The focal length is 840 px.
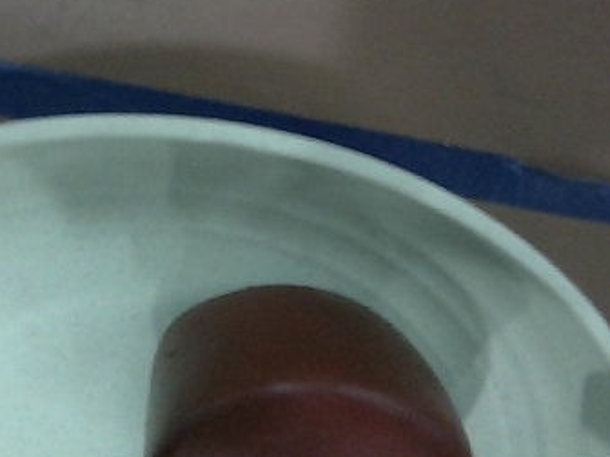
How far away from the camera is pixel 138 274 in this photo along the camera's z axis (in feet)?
0.504

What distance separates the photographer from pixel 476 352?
0.166 meters

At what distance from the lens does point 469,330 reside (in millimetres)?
163

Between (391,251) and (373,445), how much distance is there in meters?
0.036

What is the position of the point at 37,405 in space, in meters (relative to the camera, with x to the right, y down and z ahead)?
(-0.053, 0.035, 0.167)

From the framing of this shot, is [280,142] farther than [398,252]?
No

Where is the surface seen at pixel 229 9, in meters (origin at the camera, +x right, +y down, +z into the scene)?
(-0.012, -0.036, 0.135)

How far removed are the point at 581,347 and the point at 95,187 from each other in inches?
3.44

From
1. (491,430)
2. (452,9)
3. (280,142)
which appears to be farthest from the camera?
(491,430)

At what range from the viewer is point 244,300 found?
0.495 feet

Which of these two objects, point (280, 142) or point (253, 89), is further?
point (253, 89)

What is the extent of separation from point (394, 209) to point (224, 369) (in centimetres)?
3.8

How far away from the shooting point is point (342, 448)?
5.13 inches

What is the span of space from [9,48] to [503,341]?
103 mm

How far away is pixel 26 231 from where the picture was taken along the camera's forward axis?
0.480 ft

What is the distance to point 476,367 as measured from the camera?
0.550 ft

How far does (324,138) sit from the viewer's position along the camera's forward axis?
0.485ft

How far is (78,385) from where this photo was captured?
165 mm

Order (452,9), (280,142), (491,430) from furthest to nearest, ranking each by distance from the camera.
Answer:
(491,430) → (452,9) → (280,142)

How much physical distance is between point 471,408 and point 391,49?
7.7 cm

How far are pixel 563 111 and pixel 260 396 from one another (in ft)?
0.239

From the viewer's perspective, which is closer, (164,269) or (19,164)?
(19,164)

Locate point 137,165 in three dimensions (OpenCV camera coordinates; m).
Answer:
(-0.027, -0.010, 0.136)
